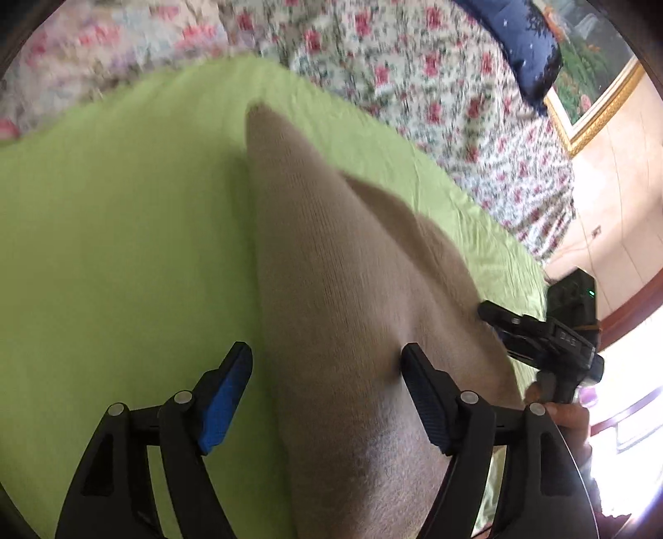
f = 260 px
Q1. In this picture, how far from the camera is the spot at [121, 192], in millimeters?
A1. It's roughly 136 mm from the lens.

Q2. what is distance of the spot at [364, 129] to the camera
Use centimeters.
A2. Maybe 37.9 cm.

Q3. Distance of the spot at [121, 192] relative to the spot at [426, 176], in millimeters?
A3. They're about 480 mm apart.

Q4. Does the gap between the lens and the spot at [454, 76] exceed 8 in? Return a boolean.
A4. true

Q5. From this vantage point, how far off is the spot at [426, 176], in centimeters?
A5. Its depth is about 44.1 cm.

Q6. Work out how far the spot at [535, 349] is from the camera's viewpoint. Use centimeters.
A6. Estimated at 21.2 cm.

